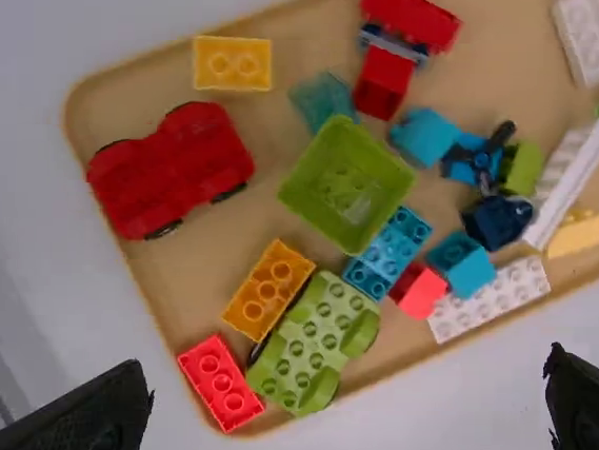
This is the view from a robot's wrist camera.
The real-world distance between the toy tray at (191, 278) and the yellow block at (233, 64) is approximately fifteen centimetres.
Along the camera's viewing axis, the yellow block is twenty-six centimetres out.
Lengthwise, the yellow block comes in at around five centimetres.
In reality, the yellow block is three centimetres wide.
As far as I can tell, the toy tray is twenty-nine centimetres from the camera.
